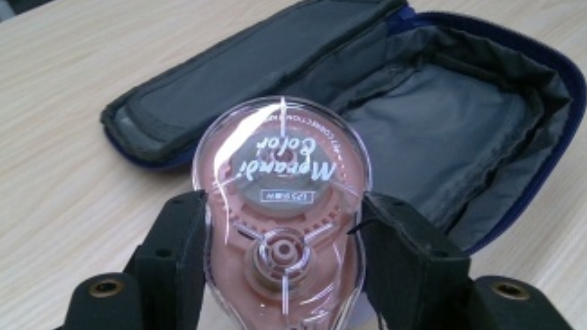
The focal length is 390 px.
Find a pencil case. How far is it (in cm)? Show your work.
Pixel: (458, 94)
Endpoints: (192, 57), (562, 153)
Size in pixels = sqrt((562 - 192)**2 + (153 - 57)**2) = 382 px
True size ~ 24.2 cm
Distance from the camera = focal length * true size / size in pixels = 390 * 24.2 / 382 = 24.7 cm
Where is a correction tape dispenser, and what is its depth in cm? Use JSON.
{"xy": [281, 174], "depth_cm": 10.2}
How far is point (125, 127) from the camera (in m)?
0.250
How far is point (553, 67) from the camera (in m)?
0.223
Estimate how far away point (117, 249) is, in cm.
21.9
